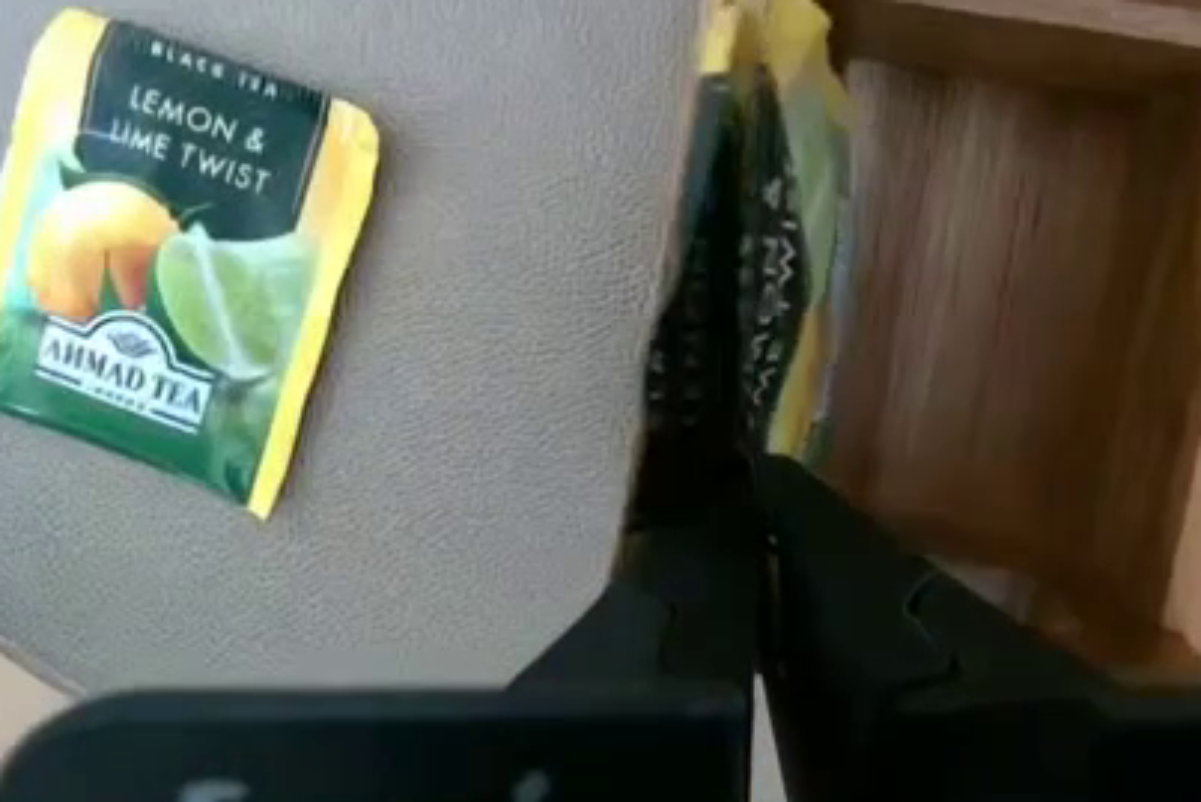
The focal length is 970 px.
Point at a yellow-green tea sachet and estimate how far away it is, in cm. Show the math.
Pixel: (186, 183)
Opposite edges: (103, 442), (222, 58)
Size in the image = sqrt((222 - 103)^2 + (442 - 58)^2) = 402 px
Physical size ≈ 7.4 cm
Distance = focal length * physical size / size in the image = 970 * 7.4 / 402 = 17.9 cm
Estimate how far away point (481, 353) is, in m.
0.177
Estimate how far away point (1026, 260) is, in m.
0.161
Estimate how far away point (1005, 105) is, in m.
0.161
